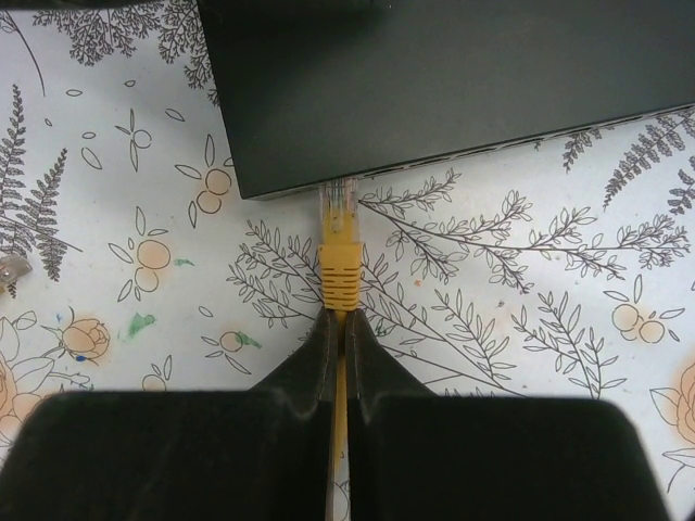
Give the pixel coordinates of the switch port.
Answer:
(340,187)

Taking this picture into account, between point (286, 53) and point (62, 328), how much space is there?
13.3cm

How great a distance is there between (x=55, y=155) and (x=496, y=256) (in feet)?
0.535

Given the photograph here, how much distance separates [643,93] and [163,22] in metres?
0.152

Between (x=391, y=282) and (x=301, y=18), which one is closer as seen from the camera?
(x=301, y=18)

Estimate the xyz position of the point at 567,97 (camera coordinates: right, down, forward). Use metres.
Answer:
(0.060, -0.046, 0.116)

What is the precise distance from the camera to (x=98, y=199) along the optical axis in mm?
156

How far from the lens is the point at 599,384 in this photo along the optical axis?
15.0 cm

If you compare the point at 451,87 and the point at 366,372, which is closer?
the point at 366,372

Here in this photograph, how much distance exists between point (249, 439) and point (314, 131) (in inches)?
4.00

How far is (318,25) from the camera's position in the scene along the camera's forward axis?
0.380 ft

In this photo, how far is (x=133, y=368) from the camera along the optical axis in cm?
16.3

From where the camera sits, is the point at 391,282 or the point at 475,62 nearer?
the point at 475,62

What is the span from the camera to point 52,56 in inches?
5.90

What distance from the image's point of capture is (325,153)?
12.2 cm

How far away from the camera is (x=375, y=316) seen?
153 millimetres

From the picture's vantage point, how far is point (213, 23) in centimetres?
11.7

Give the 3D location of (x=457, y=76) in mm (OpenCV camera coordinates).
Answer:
(30, -52, 117)
